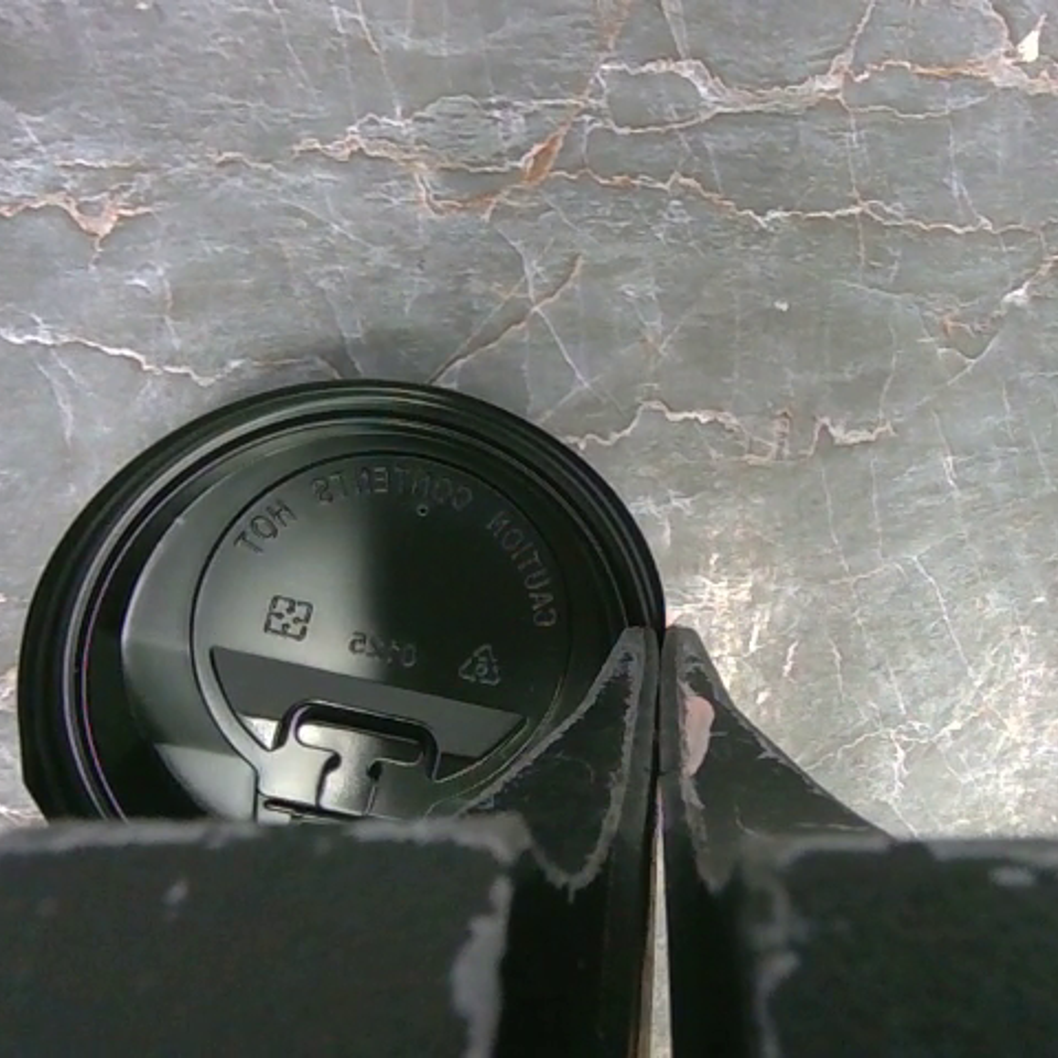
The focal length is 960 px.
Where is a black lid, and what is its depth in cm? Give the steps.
Pixel: (349, 583)
Edge pixels: (32, 605), (660, 594)
Apparent size = √((660 - 32)² + (605 - 594)²) = 628 px
Real size ≈ 9.4 cm
Depth = focal length × real size / apparent size = 960 × 9.4 / 628 = 14.4 cm
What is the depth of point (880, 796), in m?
0.20
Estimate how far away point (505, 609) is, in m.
0.15
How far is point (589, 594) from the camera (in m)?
0.16
